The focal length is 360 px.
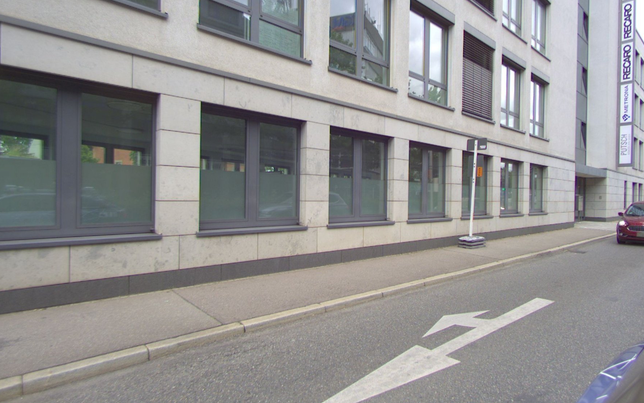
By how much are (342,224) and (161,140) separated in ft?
12.7

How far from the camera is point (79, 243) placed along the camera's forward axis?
460 cm

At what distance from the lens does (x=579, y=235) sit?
13628 millimetres

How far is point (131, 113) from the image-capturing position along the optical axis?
292 inches

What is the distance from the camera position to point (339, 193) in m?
7.85

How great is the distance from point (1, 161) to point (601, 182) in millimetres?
28707

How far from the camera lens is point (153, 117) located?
5.32 metres

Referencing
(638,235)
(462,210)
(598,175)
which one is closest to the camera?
(462,210)

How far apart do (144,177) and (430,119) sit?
23.8 feet

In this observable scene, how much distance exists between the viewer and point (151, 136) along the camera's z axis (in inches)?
209

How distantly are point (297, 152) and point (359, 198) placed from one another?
191 cm

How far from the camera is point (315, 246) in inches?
280

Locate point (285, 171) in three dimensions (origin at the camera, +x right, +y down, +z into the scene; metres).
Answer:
(-0.70, -0.56, 6.91)

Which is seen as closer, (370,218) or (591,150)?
(370,218)

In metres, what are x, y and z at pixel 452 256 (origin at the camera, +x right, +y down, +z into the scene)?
(3.09, 1.25, 8.55)

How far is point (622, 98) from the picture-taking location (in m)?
24.4

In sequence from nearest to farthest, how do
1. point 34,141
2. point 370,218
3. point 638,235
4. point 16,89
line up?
point 34,141 < point 16,89 < point 370,218 < point 638,235

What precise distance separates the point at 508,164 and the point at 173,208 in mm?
12237

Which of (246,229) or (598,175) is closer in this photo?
(246,229)

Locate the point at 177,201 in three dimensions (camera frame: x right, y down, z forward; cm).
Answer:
(-216, 0, 540)

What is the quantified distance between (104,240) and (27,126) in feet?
5.28

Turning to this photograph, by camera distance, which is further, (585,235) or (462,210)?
(585,235)

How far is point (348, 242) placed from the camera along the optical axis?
7.72m
